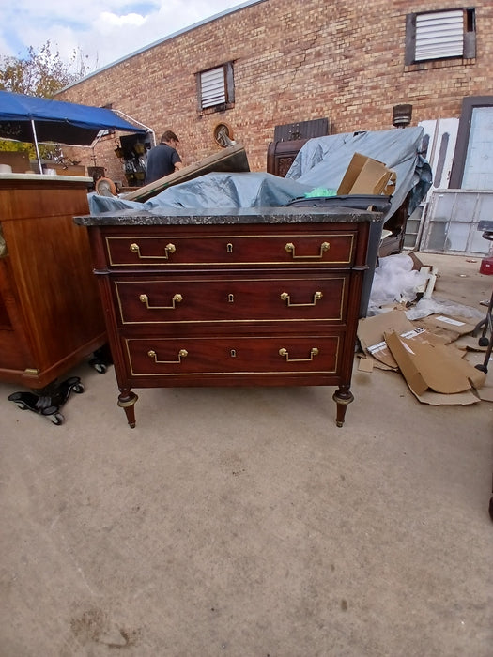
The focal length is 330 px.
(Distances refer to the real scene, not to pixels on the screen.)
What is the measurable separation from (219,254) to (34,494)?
1251 mm

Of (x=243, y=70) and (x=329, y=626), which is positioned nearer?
(x=329, y=626)

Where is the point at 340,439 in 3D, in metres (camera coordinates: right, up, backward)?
(0.46, -0.55, -1.64)

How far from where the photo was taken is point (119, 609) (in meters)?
0.99

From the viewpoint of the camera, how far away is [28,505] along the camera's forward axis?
133cm

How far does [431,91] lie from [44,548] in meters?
7.48

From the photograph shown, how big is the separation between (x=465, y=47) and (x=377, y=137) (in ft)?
10.3

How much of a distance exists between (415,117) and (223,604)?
7.16 m

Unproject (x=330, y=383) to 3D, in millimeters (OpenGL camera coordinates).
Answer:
(403, -265, -1612)

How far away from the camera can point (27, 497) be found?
1360 mm

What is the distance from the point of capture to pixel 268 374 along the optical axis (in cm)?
162

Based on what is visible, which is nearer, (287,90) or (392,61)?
(392,61)

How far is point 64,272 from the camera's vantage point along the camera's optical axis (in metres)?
1.90

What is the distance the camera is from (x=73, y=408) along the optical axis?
6.29ft

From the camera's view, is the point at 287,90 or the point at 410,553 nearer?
the point at 410,553

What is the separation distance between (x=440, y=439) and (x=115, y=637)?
1512 mm

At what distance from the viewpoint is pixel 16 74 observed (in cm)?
1363

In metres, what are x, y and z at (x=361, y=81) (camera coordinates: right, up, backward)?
(2.07, 4.46, -6.03)

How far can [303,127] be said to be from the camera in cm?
679

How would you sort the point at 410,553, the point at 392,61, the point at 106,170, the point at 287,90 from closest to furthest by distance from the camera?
the point at 410,553
the point at 392,61
the point at 287,90
the point at 106,170

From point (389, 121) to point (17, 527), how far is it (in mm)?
7330

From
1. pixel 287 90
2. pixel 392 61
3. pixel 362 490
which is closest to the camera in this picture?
pixel 362 490

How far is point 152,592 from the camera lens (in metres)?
1.03
